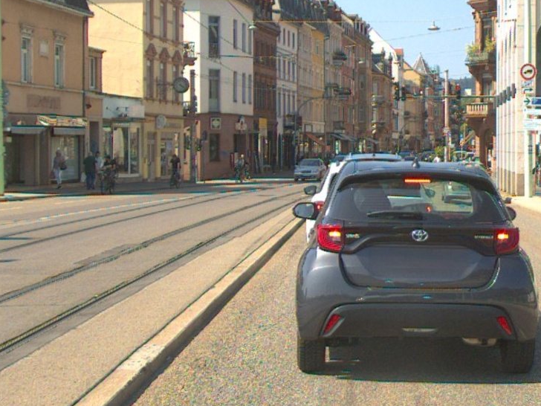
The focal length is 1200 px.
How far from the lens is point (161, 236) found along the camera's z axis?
75.7ft

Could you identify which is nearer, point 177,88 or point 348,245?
point 348,245

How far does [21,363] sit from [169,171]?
66432 mm

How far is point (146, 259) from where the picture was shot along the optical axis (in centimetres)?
1764

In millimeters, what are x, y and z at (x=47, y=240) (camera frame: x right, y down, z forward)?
(-4004, 638, 22318)

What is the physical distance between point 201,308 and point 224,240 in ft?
33.2

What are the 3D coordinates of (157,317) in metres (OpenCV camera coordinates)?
(-1.01, 0.98, 11.02)

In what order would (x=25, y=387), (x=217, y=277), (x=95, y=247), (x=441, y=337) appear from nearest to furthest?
(x=25, y=387) < (x=441, y=337) < (x=217, y=277) < (x=95, y=247)

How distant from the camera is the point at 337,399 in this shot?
25.1 ft

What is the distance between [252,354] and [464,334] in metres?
2.02

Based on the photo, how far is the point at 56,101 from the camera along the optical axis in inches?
2261

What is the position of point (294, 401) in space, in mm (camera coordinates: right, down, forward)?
(165, 1234, 7930)

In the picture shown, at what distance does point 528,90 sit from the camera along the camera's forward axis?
4296 cm

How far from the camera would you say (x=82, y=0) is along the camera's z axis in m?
61.1

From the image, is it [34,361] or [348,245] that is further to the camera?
[34,361]

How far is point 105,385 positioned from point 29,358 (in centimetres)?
127

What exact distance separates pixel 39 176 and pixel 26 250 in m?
36.6

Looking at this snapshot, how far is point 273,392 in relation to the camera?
8.00 metres

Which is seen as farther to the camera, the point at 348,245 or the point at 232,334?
the point at 232,334

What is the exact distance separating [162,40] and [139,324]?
63703 mm

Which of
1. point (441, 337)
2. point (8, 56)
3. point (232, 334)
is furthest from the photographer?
point (8, 56)

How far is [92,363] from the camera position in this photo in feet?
28.1

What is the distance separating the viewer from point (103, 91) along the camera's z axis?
70.1 metres
